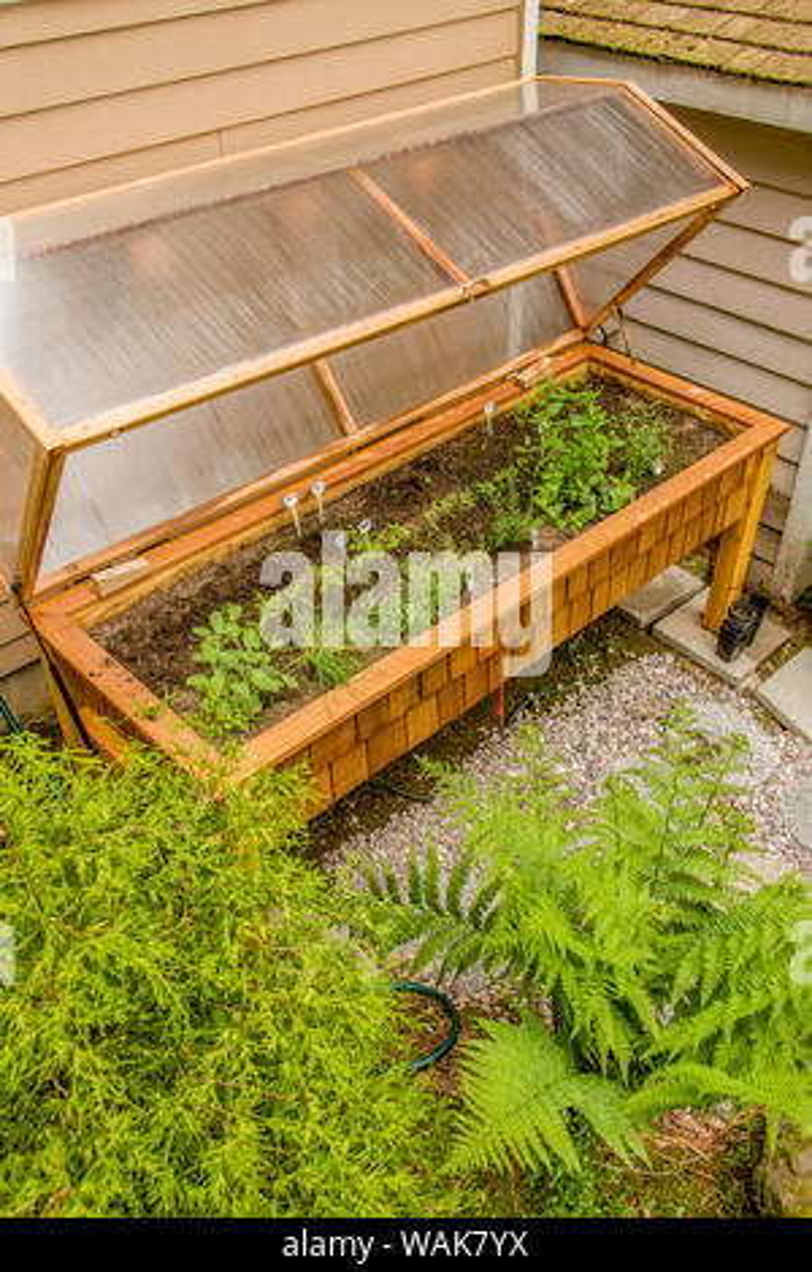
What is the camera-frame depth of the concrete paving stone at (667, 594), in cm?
429.3
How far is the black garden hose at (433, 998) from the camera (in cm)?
276.2
